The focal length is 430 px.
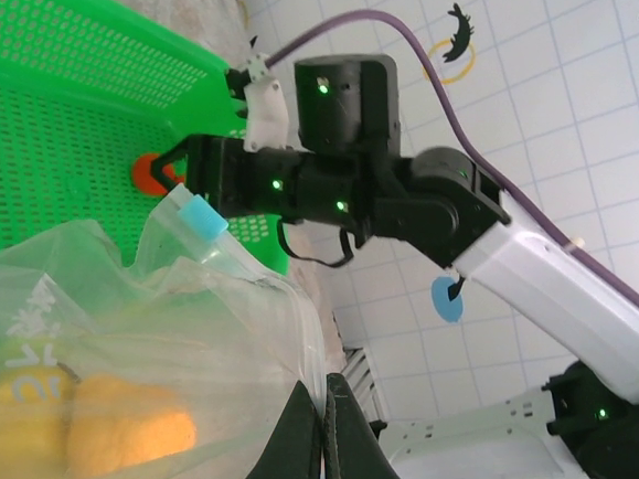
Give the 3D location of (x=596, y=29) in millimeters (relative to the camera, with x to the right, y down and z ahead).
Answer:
(386, -292, 605)

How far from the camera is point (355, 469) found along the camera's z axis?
58 millimetres

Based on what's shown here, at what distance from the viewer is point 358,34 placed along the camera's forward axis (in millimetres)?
743

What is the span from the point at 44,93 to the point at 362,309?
1.997 ft

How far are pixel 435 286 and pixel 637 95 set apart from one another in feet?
1.313

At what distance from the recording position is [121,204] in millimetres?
426

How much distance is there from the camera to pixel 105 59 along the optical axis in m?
0.390

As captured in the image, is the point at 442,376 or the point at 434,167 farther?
the point at 442,376

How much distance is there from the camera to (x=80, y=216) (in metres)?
0.380

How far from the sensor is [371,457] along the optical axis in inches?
2.38

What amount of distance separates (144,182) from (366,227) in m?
0.251

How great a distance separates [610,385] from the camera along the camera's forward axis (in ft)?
1.058

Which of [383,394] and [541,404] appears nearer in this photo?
[541,404]

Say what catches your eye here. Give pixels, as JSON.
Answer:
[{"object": "zipper", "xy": [201, 217]}, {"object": "zip-top bag", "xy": [184, 346]}]

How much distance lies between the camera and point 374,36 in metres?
0.732

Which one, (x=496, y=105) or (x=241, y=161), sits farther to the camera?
(x=496, y=105)

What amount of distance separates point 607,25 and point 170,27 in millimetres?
594

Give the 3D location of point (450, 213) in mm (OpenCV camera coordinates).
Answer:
(85, -17, 282)
